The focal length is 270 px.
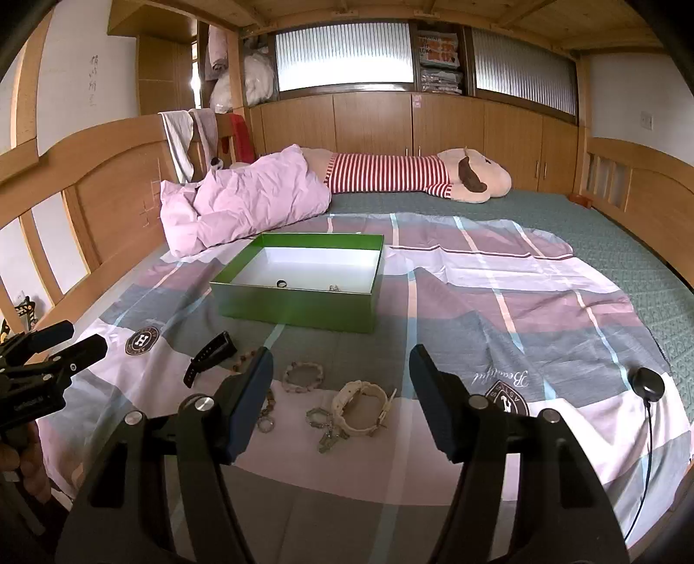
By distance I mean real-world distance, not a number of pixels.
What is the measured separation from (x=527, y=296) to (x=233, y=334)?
544 millimetres

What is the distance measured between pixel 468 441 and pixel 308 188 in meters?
0.837

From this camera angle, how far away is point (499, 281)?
0.483 meters

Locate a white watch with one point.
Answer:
(360,406)

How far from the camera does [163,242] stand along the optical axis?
2.388ft

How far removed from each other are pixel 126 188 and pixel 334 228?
0.649 m

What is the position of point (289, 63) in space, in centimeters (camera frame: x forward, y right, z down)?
(105.0, -28.9, -117.1)

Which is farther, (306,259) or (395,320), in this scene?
(306,259)

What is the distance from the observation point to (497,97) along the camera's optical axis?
97.6cm

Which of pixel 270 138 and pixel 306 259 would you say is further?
pixel 270 138

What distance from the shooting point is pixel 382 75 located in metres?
1.056

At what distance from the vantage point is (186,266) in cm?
63.3

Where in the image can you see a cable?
(647,386)

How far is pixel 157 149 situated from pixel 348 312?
2.692 feet

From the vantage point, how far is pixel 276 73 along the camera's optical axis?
3.548 feet

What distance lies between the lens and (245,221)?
720mm

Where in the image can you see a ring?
(281, 283)

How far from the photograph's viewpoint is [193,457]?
0.159ft

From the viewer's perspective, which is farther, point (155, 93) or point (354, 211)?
point (155, 93)

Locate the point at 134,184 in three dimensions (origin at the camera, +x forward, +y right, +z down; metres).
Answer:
(0.575, -0.621, -0.292)
